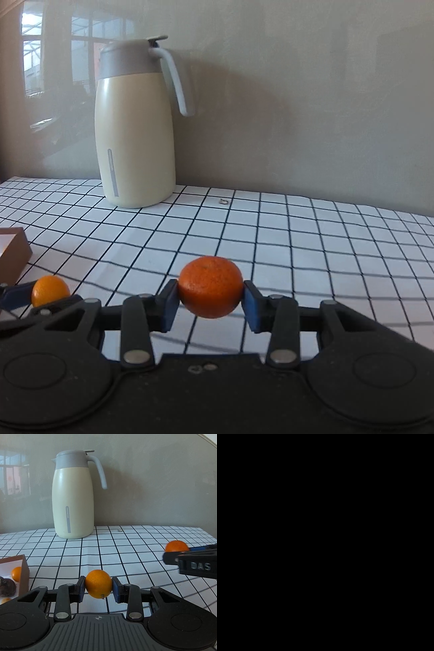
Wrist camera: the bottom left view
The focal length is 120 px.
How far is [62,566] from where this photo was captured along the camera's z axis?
26.5 cm

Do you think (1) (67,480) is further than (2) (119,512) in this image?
No

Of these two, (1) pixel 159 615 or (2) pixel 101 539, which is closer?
(1) pixel 159 615

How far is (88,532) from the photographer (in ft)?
1.31

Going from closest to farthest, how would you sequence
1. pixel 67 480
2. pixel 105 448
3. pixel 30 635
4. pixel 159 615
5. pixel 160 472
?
pixel 30 635 < pixel 159 615 < pixel 67 480 < pixel 105 448 < pixel 160 472

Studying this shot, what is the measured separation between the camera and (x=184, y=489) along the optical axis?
481 millimetres

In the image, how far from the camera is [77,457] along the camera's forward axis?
0.929ft

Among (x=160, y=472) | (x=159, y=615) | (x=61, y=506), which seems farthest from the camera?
(x=160, y=472)

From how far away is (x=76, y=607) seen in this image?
175 mm

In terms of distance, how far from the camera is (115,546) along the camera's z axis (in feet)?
1.16

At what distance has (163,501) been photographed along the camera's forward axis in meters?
0.50

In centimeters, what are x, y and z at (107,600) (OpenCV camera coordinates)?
(-0.1, 9.6, 19.3)

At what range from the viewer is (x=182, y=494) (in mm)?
491

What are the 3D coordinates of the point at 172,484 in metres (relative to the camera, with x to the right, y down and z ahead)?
(0.290, -0.261, 0.465)

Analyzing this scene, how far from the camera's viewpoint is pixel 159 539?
41.0 centimetres

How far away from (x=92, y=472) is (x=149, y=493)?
0.800 feet

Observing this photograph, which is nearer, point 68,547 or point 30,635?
point 30,635

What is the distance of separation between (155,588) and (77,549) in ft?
0.88

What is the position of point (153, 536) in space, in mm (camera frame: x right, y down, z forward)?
(162, -24, 429)

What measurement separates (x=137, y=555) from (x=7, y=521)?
55.9cm

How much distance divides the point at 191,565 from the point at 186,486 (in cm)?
56.2

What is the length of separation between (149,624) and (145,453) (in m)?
0.55

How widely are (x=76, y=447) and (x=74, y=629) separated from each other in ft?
1.68
